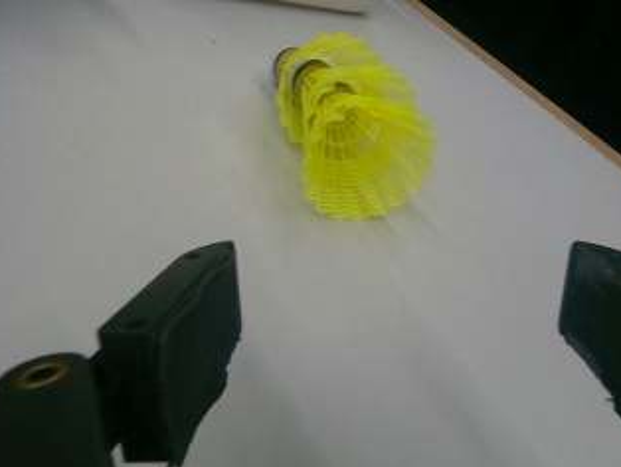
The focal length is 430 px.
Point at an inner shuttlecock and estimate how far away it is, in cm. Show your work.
Location: (358, 127)
Edges: (326, 36), (385, 213)
Size in the image = √((385 - 326)² + (213 - 36)²) = 187 px
Actual size ≈ 9.9 cm
Depth = focal length × actual size / size in the image = 430 × 9.9 / 187 = 22.8 cm
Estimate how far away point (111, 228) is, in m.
0.164
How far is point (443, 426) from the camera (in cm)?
15.6
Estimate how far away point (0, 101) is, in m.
0.189
